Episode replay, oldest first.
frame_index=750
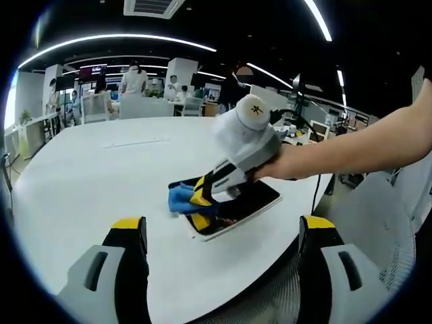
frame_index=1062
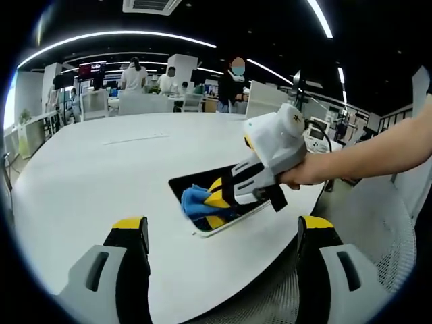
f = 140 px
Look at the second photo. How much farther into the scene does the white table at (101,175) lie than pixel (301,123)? 122 millimetres
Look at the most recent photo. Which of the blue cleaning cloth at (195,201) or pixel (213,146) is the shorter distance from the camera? The blue cleaning cloth at (195,201)
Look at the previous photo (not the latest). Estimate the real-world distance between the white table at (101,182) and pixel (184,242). 251 millimetres
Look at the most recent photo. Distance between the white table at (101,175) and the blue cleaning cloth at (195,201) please 258 millimetres
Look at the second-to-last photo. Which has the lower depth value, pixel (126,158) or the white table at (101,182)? The white table at (101,182)
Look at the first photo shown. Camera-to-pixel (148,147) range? 487 millimetres
